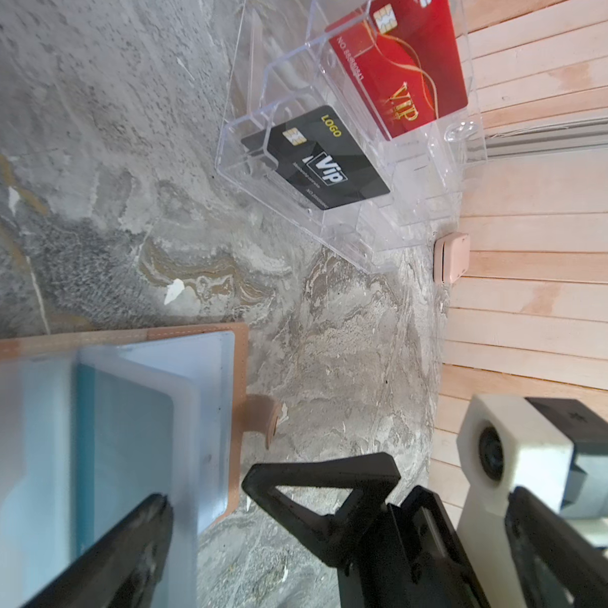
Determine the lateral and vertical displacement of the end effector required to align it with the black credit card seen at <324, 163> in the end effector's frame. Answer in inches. 0.3 in to the left, then 2.8 in up
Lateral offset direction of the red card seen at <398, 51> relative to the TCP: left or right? Right
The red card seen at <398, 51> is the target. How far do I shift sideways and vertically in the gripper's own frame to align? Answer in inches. 1.2 in to the right, then 4.7 in up
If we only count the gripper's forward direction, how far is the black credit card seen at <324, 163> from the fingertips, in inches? 5.8 in
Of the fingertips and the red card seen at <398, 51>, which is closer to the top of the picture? The red card seen at <398, 51>
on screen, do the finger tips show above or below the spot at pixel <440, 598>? Above
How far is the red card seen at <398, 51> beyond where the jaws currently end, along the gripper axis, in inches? 5.7 in
